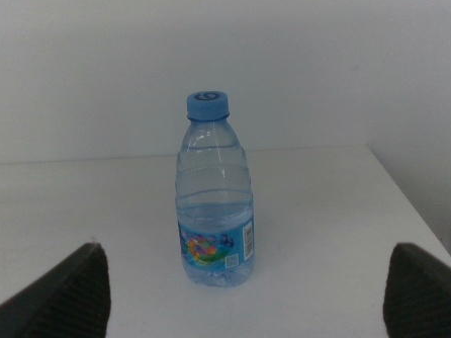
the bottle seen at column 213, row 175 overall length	16.6 cm
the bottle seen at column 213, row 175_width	6.1 cm
